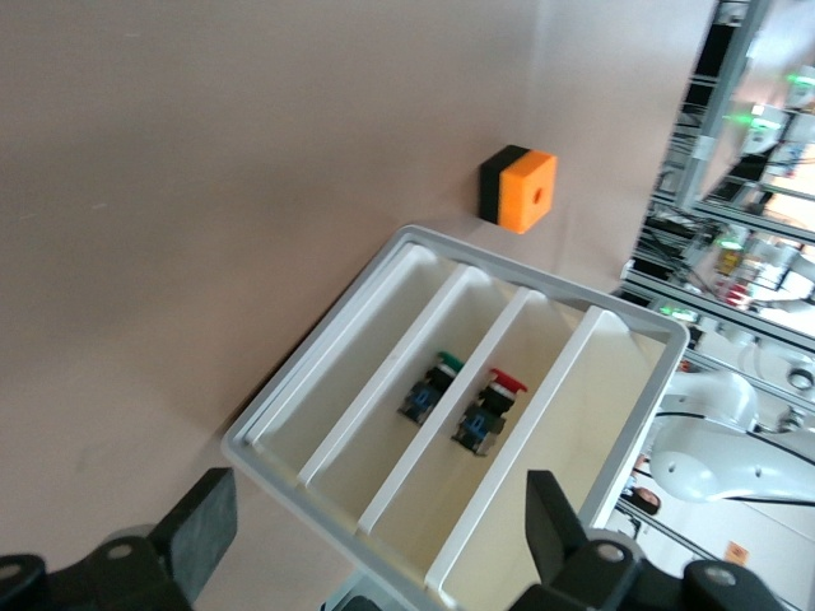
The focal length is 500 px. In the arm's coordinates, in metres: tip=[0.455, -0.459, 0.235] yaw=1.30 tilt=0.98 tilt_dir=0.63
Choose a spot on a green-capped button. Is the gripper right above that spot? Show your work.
Green-capped button: pixel (427, 385)
Going straight down, the gripper lands at: (80, 263)
Gap right in the picture ≈ 0.218 m
Gap up in the picture ≈ -0.209 m
Picture right, in the arm's axes = (cos(yaw), sin(yaw)) = (cos(1.30), sin(1.30)) = (0.267, 0.964)
Picture up, in the arm's axes = (-sin(yaw), cos(yaw)) = (-0.964, 0.267)
Move = gap right * picture right + gap up * picture up = 0.218 * (0.267, 0.964) + (-0.209) * (-0.964, 0.267) = (0.260, 0.154) m
Target = tip + move = (0.455, -0.459) + (0.260, 0.154) = (0.715, -0.305) m
Distance to move = sqrt(0.260^2 + 0.154^2) = 0.302 m
Lined up (within 0.02 m)? 0.302 >= 0.02, so no
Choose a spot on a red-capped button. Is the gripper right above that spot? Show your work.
Red-capped button: pixel (492, 411)
Going straight down, the gripper lands at: (80, 263)
Gap right in the picture ≈ 0.217 m
Gap up in the picture ≈ -0.195 m
Picture right, in the arm's axes = (cos(yaw), sin(yaw)) = (cos(1.30), sin(1.30)) = (0.267, 0.964)
Picture up, in the arm's axes = (-sin(yaw), cos(yaw)) = (-0.964, 0.267)
Move = gap right * picture right + gap up * picture up = 0.217 * (0.267, 0.964) + (-0.195) * (-0.964, 0.267) = (0.246, 0.157) m
Target = tip + move = (0.455, -0.459) + (0.246, 0.157) = (0.701, -0.302) m
Distance to move = sqrt(0.246^2 + 0.157^2) = 0.292 m
Lined up (within 0.02 m)? 0.292 >= 0.02, so no
